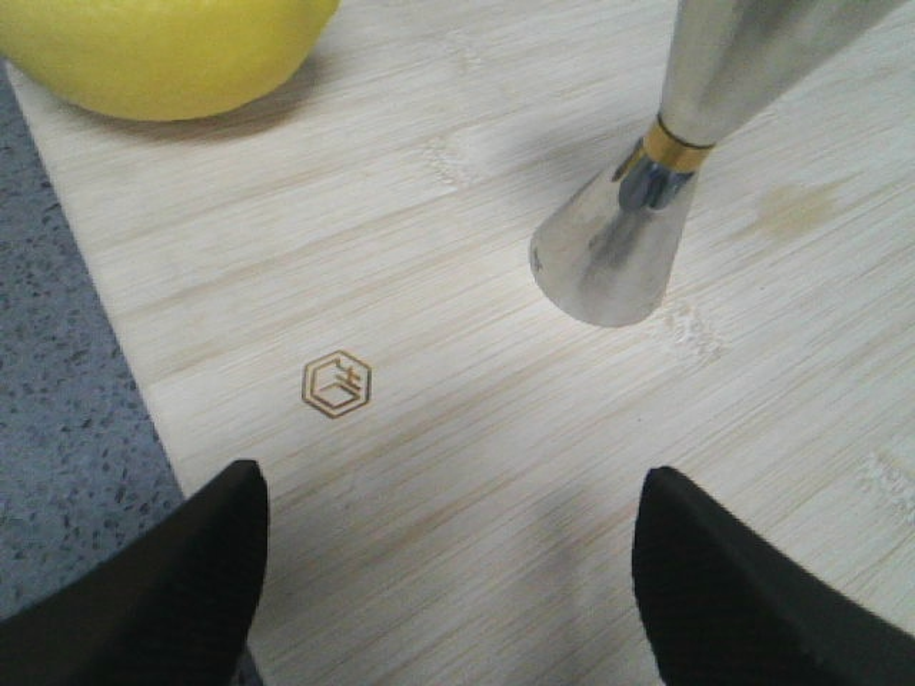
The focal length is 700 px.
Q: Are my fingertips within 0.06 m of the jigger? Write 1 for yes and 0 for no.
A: 0
